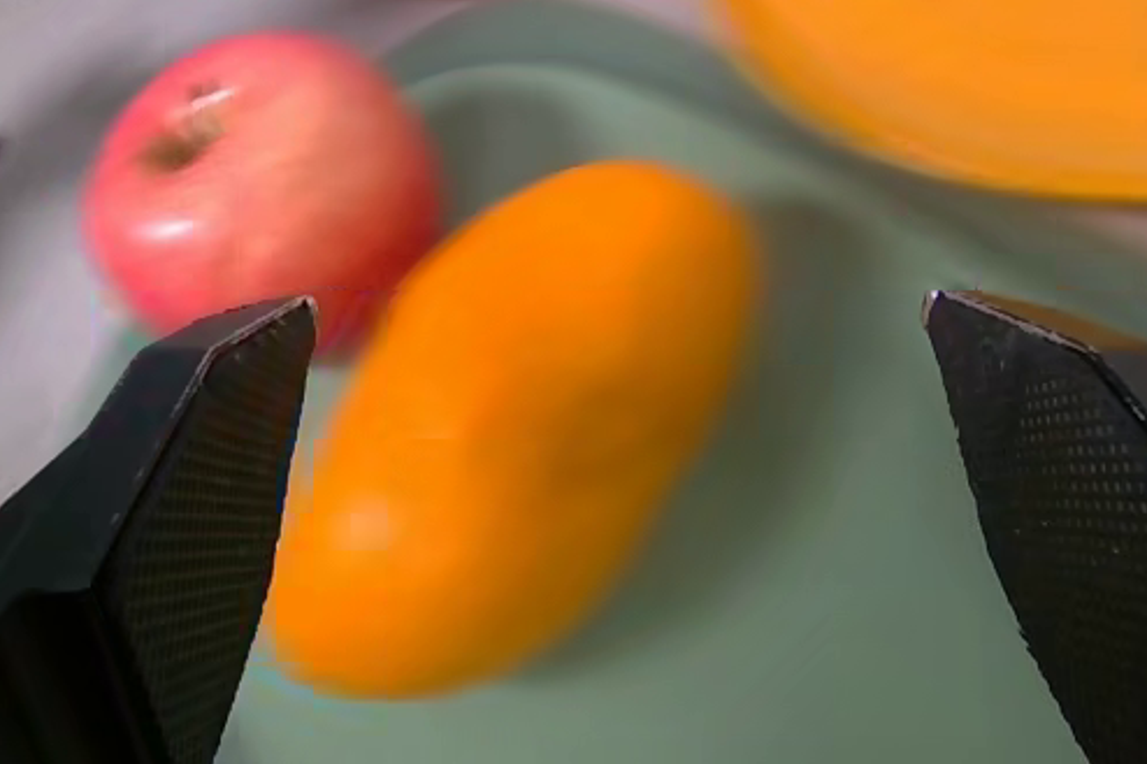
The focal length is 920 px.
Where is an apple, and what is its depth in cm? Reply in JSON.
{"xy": [265, 173], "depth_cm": 18.8}
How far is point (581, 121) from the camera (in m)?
0.226
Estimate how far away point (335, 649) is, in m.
0.148
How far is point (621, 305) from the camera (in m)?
0.151
